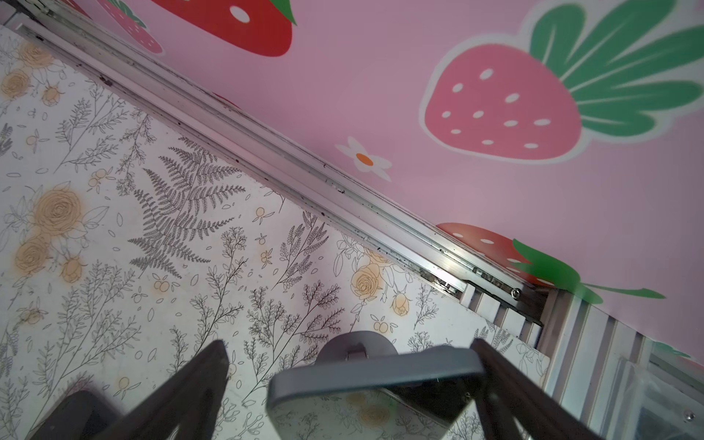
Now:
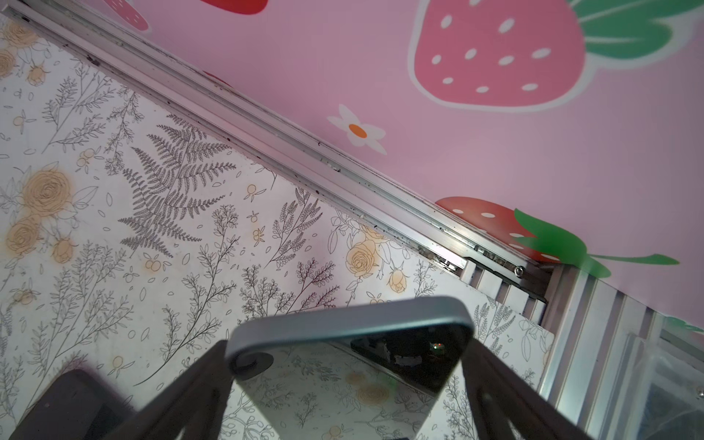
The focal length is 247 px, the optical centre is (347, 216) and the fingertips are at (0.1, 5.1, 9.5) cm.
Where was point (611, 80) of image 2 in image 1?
[603, 150]
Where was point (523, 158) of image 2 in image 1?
[523, 199]
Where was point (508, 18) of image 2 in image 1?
[514, 93]
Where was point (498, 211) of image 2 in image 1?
[497, 239]
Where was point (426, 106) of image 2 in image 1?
[433, 148]
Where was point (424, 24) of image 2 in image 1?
[436, 87]
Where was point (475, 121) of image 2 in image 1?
[479, 166]
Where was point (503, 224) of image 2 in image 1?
[501, 250]
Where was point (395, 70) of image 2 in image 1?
[405, 116]
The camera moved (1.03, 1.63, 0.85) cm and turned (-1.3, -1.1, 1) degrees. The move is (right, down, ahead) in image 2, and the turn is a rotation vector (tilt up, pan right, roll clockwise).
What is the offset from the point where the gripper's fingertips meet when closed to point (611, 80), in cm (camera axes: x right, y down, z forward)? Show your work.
Match in image 1: (603, 150)
Lens distortion: small
Without the rotation = (603, 150) rotated by (1.3, 1.1, -1) degrees = (614, 138)
Shift in y = 138 - 80 = 58 px
Pixels from centre = 138 - 216 = -78 px
Depth = (focal length × move down - pixels from centre × move ahead) / shift = (247 × 1.63 - (-78) × 0.85) / 58 = (402.61 - (-66.3)) / 58 = 468.91 / 58 = 8.1 cm
Right of the camera ≈ 8.7 cm
Down from the camera ≈ -4.1 cm
Offset = (right, down, depth) - fingertips = (8.7, -4.1, 8.1) - (0.1, 5.1, 9.5) = (8.6, -9.2, -1.4) cm
Is that point where the fingertips would close? no
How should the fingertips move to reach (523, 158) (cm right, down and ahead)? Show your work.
Match in image 1: (523, 199)
Lens distortion: small, but non-square pixels can throw off triangulation
Estimated depth ≈ 14.5 cm
Right of the camera ≈ 10.4 cm
Down from the camera ≈ -3.1 cm
Offset = (right, down, depth) - fingertips = (10.4, -3.1, 14.5) - (0.1, 5.1, 9.5) = (10.3, -8.2, 5.0) cm
Is that point where the fingertips would close? no
